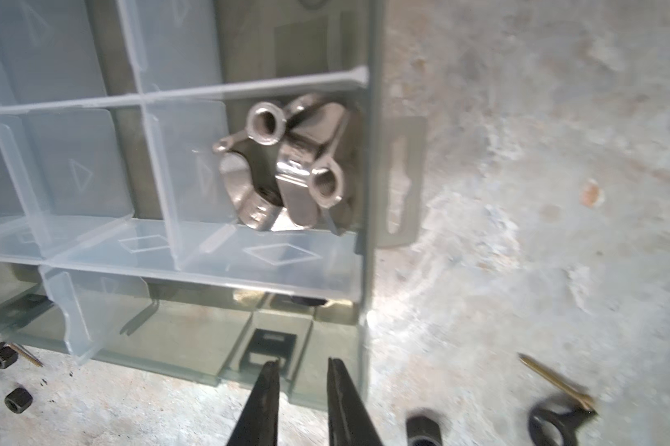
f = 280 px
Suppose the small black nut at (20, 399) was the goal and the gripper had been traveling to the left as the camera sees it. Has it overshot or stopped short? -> stopped short
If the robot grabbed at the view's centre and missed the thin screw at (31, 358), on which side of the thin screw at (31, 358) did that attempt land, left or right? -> right
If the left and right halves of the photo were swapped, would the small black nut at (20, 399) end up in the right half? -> yes
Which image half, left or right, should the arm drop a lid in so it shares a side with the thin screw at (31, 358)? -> left
